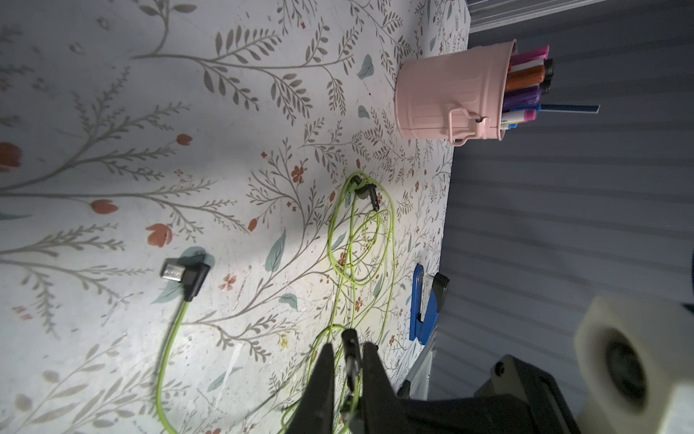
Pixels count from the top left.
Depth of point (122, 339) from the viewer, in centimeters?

11.7 cm

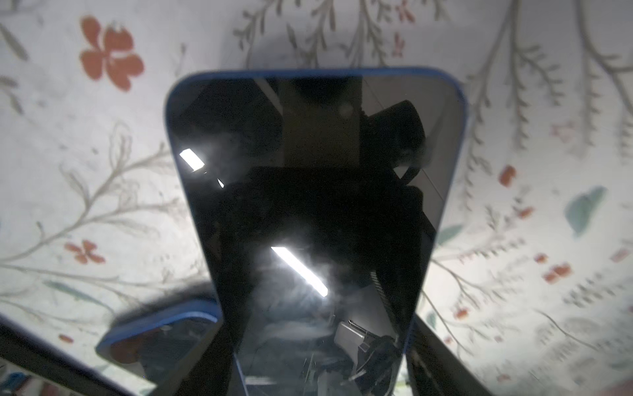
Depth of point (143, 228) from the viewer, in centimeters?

9.2 cm

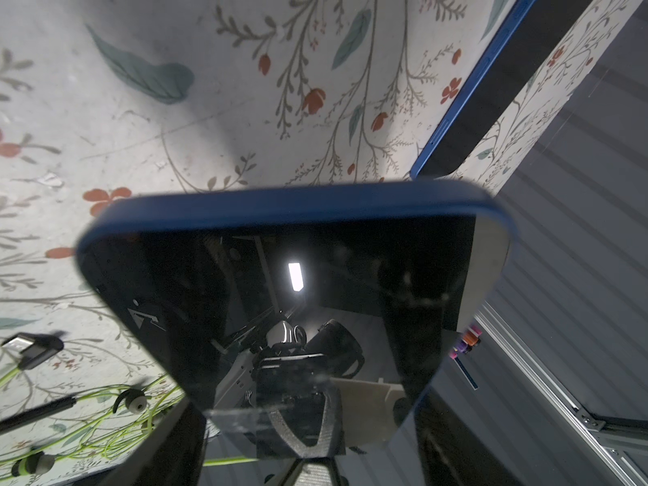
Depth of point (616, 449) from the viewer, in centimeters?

59.1 cm

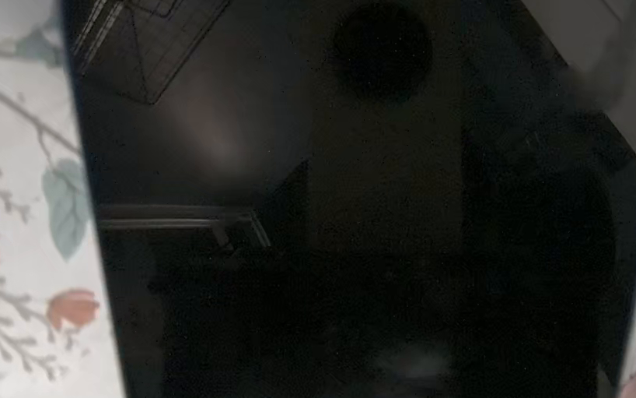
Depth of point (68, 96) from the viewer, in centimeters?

11.6 cm

